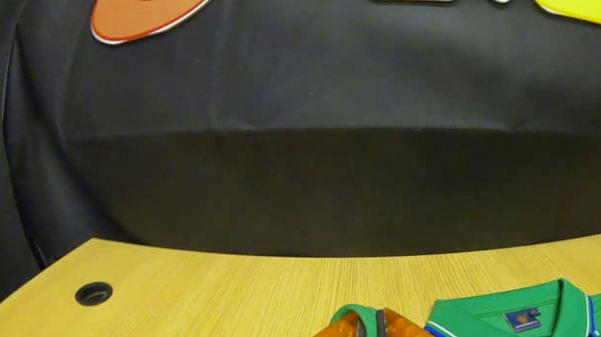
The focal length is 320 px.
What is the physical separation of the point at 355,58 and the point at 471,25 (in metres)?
0.136

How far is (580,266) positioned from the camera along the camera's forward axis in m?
0.247

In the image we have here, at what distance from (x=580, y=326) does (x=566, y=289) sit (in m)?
0.056

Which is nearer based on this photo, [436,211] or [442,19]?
[442,19]

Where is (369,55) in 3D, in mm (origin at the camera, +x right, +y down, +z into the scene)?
(66, -136, 303)

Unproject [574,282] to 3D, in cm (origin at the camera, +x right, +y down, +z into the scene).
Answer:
(29.4, 14.6, 22.4)

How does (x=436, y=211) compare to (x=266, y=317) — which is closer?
(x=266, y=317)

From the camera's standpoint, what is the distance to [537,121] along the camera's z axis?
0.876ft

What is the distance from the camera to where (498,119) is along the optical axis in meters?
0.278

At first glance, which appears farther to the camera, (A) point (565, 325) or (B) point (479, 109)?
(B) point (479, 109)

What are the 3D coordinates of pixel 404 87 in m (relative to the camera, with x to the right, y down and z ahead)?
(0.103, -0.097, 0.299)

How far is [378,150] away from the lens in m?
0.319

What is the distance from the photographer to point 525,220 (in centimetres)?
31.7

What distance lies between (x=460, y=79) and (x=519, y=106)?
7.4 cm

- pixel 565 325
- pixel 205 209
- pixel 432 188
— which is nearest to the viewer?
pixel 565 325

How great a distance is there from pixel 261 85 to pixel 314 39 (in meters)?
0.080

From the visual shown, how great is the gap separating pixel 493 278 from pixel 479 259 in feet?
0.151

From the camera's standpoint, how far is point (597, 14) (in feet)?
0.675

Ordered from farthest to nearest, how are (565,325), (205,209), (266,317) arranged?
(205,209) > (266,317) > (565,325)

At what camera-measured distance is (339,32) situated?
0.307m

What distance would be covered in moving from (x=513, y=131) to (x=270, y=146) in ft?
0.878

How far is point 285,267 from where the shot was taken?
36.6cm

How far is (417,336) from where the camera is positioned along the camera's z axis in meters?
0.103
